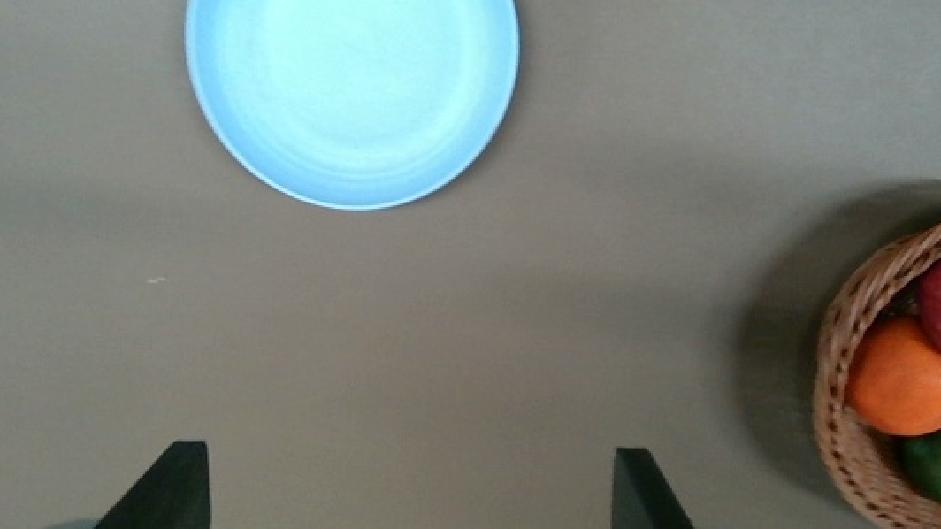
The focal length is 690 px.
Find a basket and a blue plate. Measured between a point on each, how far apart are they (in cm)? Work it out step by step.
Basket: pixel (860, 459), depth ≈ 45.7 cm
Blue plate: pixel (352, 34), depth ≈ 42.7 cm
Difference in the image plane ≈ 43.5 cm
Depth difference = 45.7 - 42.7 = 3.0 cm
Distance = √(difference in the image plane² + depth difference²) = √(43.5² + 3.0²) = 43.6 cm
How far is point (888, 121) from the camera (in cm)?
44.7
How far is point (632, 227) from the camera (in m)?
0.464
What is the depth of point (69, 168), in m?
0.452
